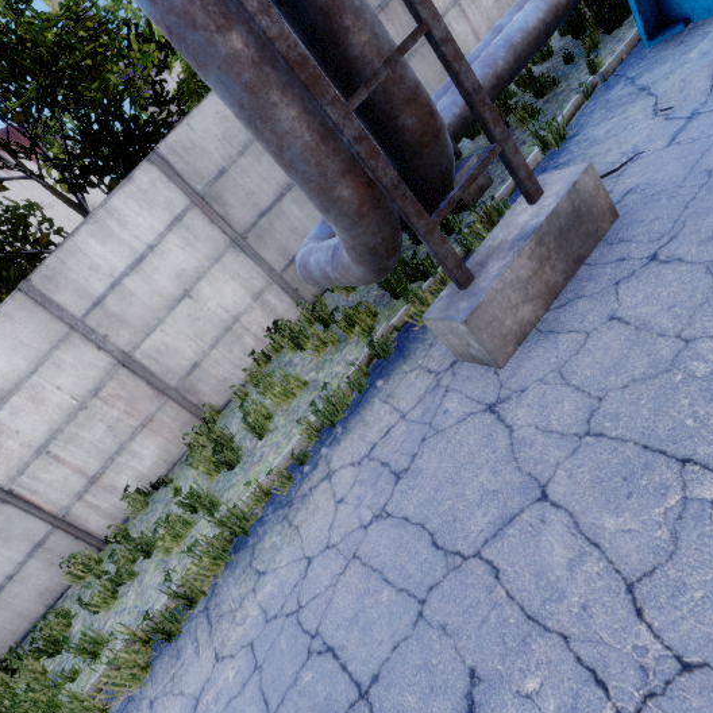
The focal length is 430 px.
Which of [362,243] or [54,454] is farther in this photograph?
[54,454]

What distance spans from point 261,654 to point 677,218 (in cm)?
462

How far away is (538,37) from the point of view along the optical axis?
256 inches

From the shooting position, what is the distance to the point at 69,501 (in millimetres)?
7314

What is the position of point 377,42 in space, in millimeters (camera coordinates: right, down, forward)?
(158, -2442, 3535)

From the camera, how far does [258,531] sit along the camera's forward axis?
14.5 ft

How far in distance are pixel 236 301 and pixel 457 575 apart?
6669 mm

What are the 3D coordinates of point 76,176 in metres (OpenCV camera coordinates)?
(-5.66, -3.60, 8.85)

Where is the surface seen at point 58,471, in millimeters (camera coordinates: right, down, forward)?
(-5097, 1990, 7197)

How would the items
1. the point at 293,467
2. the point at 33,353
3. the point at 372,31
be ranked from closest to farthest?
the point at 372,31
the point at 293,467
the point at 33,353

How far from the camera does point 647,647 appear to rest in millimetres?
1753

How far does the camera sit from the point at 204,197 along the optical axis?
298 inches

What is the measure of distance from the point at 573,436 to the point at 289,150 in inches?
115

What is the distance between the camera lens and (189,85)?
11727 mm

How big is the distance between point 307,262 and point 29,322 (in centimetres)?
474

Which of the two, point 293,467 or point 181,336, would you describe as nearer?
point 293,467

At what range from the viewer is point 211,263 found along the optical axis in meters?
7.85

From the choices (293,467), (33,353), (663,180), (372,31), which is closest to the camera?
(372,31)

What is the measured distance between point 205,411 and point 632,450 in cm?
718

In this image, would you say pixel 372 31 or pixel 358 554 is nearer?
pixel 358 554

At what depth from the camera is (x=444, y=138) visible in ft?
13.0

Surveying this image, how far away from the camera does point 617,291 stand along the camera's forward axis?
3.29 meters

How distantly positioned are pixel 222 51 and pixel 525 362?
10.4 feet
